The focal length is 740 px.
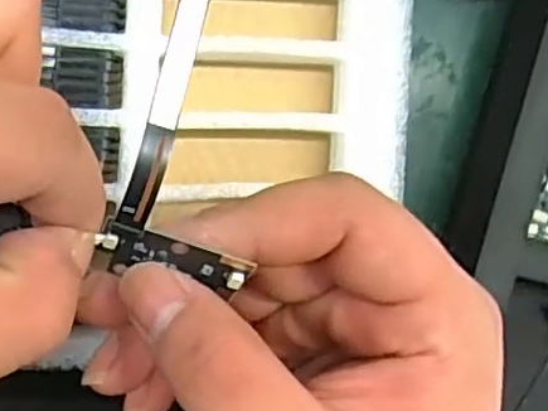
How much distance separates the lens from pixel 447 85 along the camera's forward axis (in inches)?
14.85

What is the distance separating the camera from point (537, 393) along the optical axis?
15.40 inches

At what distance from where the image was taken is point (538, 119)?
1.166 feet

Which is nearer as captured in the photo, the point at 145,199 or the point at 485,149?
the point at 145,199

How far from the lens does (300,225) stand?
0.557ft

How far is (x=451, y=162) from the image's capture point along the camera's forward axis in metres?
0.383

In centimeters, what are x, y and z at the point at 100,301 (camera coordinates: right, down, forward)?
(-4.2, 2.3, 17.4)

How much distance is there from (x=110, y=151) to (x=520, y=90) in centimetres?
20.3

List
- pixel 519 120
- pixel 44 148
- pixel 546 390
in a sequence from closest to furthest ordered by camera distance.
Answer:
1. pixel 44 148
2. pixel 519 120
3. pixel 546 390

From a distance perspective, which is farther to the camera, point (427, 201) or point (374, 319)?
point (427, 201)

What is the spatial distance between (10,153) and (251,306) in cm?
10.0

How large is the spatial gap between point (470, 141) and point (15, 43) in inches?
11.16

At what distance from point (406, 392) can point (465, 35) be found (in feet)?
0.795

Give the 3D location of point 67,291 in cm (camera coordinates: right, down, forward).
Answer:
(-4.2, 1.8, 14.8)

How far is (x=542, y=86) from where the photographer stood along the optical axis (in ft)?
1.158

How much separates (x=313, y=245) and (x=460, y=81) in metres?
0.234

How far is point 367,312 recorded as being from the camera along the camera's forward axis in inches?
7.21

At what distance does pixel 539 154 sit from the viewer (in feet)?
1.170

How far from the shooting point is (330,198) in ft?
0.560

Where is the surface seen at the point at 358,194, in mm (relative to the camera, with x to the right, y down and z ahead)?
(18, -3, 174)

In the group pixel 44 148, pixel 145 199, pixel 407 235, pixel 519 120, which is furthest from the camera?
pixel 519 120

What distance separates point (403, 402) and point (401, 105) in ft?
0.391

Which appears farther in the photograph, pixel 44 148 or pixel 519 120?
pixel 519 120
